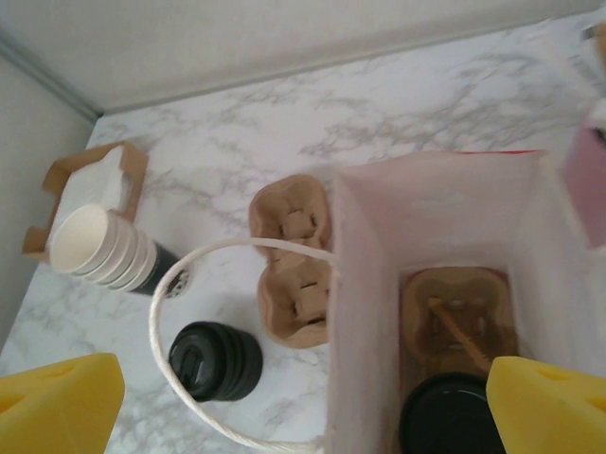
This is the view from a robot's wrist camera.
what is distance of pixel (87,338) to the camera
=> ~609 mm
what is distance of pixel (3,191) to the camera
=> ~733 mm
what is distance of pixel (468,117) to the camera
=> ~498 mm
what is distance of pixel (73,371) to the camera
=> ~79 mm
what is distance of pixel (90,106) to the camera
=> ~887 mm
